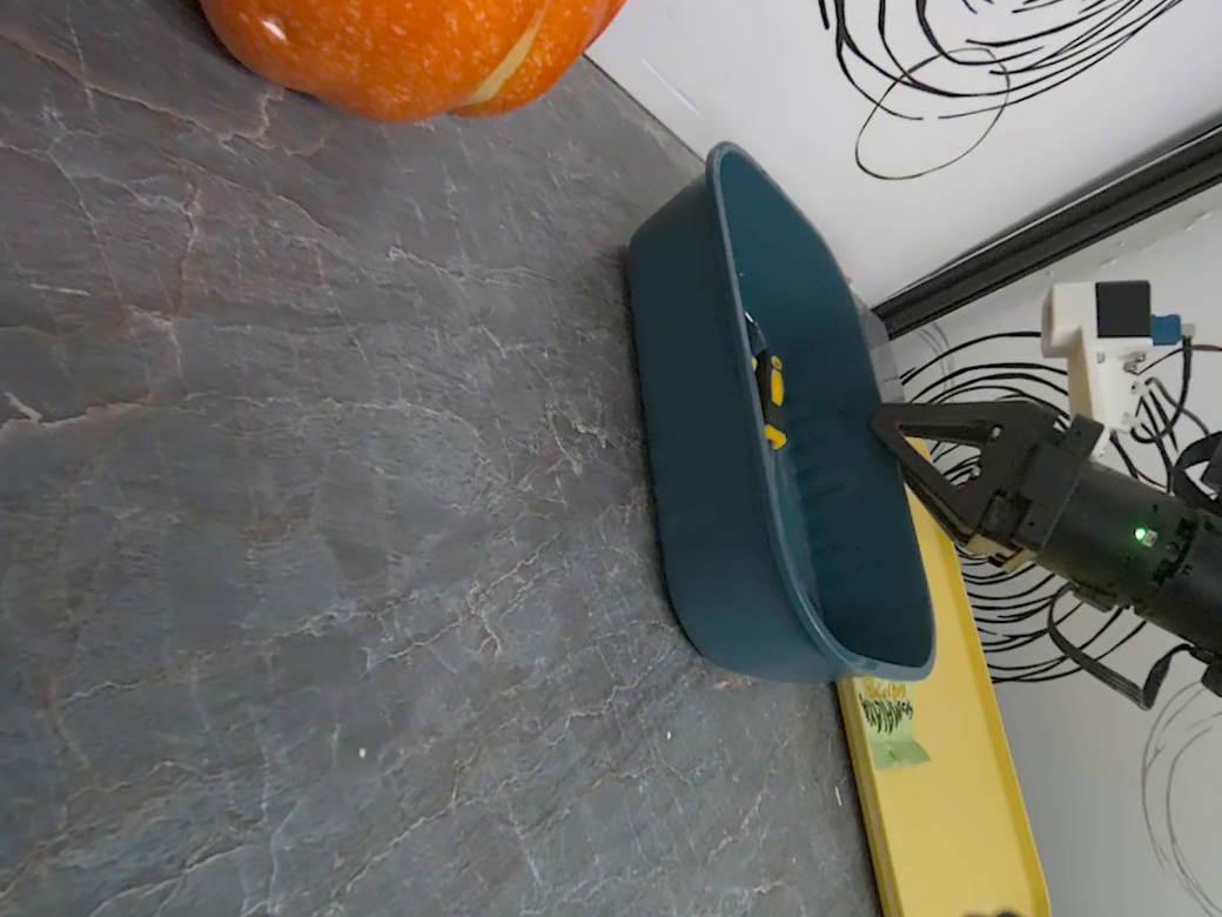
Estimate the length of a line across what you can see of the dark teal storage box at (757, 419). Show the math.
True size ≈ 21.2 cm
Edges: (701, 178), (819, 680)
Size in pixels = √((819 - 701)² + (680 - 178)²) = 516 px
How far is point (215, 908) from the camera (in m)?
0.170
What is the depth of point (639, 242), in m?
0.386
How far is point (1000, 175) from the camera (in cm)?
68.7
